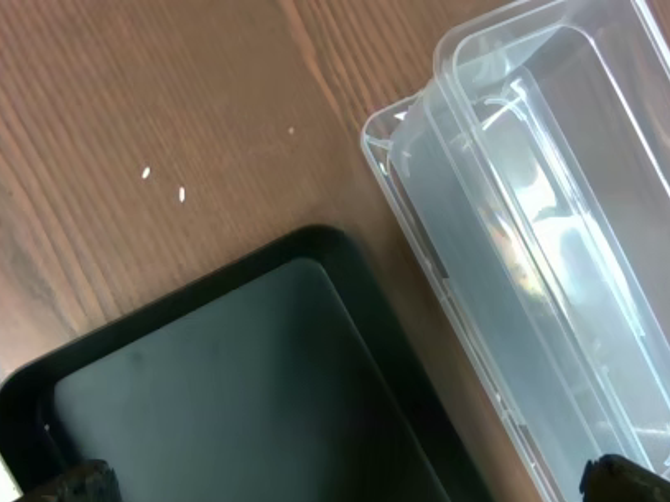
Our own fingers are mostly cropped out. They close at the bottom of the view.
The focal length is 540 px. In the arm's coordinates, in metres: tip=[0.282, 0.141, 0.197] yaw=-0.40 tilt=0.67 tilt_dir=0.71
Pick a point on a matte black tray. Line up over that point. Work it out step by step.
Matte black tray: pixel (247, 395)
Spot straight below the gripper: (220, 407)
Gap right in the image ~ 0.015 m
Gap up in the image ~ 0.005 m
Image right, in the arm's axes = (cos(yaw), sin(yaw)) = (cos(-0.40), sin(-0.40)) = (0.921, -0.389)
Image up, in the arm's axes = (-sin(yaw), cos(yaw)) = (0.389, 0.921)
Move = gap right * image right + gap up * image up = 0.015 * (0.921, -0.389) + 0.005 * (0.389, 0.921) = (0.016, -0.001) m
New position = tip + move = (0.282, 0.141) + (0.016, -0.001) = (0.298, 0.140) m
Length of the move = sqrt(0.016**2 + (-0.001)**2) = 0.016 m
Lined up to begin with (within 0.02 m)? 0.016 < 0.02, so yes
